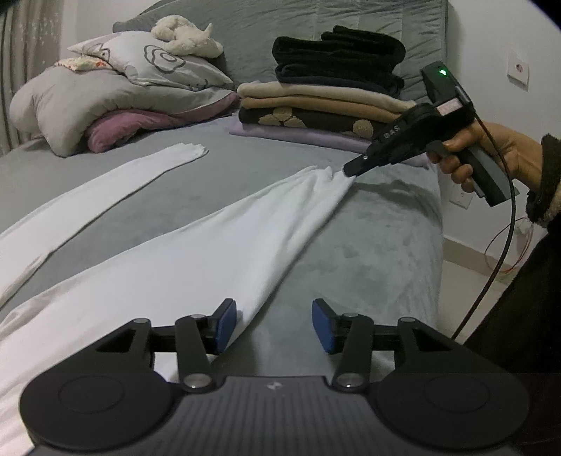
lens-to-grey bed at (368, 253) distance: 0.229 m.
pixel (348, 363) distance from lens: 0.068 m.
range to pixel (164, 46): 0.571 m.
